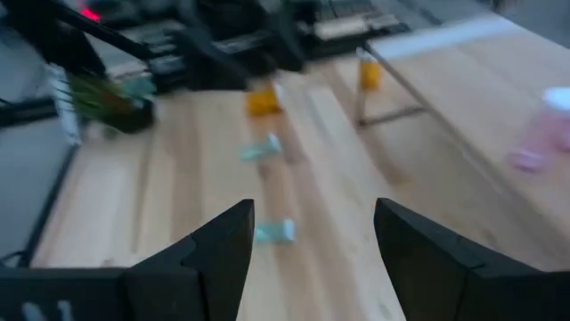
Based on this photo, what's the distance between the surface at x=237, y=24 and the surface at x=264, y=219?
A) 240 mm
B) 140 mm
A
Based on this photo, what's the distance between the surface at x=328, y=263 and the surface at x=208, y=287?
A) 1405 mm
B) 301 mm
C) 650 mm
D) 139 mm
B
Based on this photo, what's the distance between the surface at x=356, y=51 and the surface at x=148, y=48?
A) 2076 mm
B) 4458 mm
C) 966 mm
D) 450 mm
D
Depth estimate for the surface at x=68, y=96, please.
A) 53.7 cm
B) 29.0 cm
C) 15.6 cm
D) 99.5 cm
A
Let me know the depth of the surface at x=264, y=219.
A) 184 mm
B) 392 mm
B
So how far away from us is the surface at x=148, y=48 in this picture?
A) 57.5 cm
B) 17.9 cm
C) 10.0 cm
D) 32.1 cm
A
